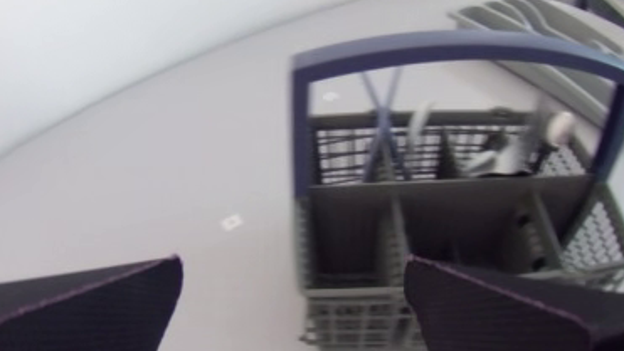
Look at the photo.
Q: distance from camera to the point at <423, 188>?
A: Approx. 23.5 cm
Q: Next, the distance between the point at <340, 9> and the point at <423, 188>.
A: Approx. 61.5 cm
Q: what depth is the point at <340, 9> at
A: Approx. 73.8 cm
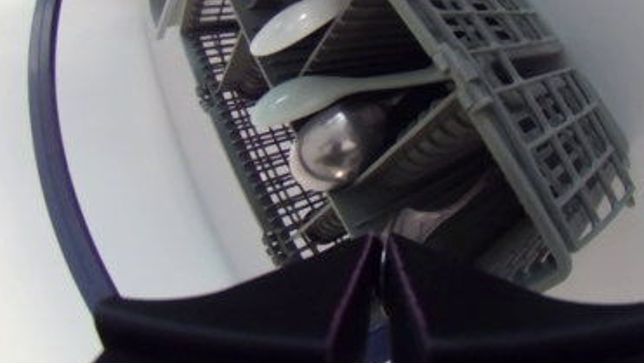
Q: distance from camera to the point at <141, 254>?
A: Approx. 62.7 cm
Q: Next, the distance between the point at <311, 61> and the point at <533, 91>.
A: Approx. 8.6 cm
Q: what depth is the point at <533, 91> at
A: Approx. 10.8 cm
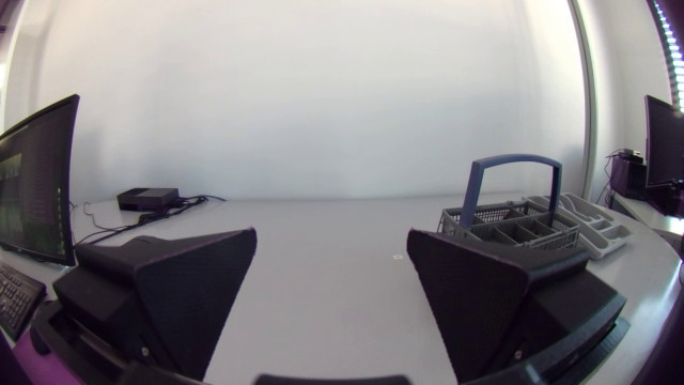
Q: distance from camera to the point at <371, 376>?
A: Approx. 18.8 cm
Q: Next, the distance between the point at <164, 302> and the point at <250, 37>.
A: Approx. 85.7 cm
Q: what depth is the point at <523, 240> at
A: Approx. 26.4 cm
